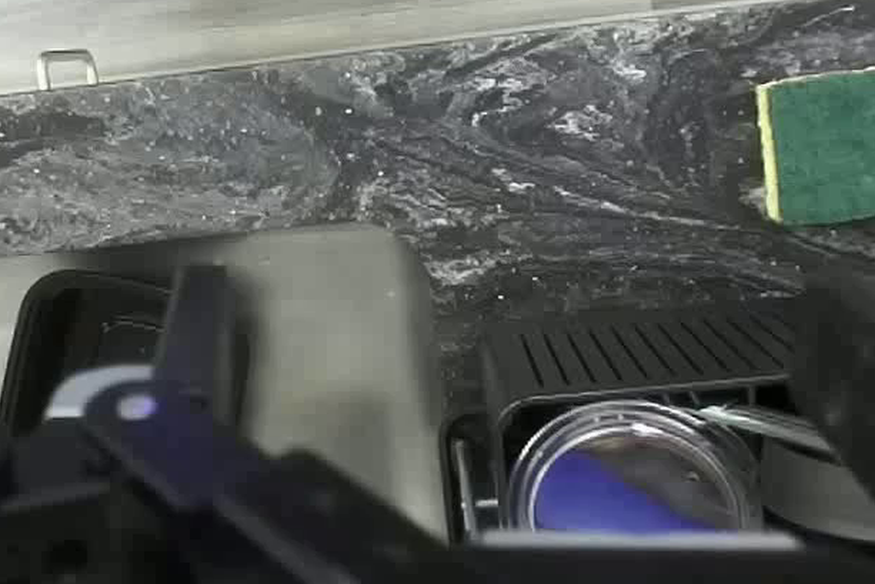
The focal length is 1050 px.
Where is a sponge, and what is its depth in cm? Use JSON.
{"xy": [850, 122], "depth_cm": 50.3}
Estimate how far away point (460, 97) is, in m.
0.532
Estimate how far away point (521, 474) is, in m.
0.402
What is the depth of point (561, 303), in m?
0.544
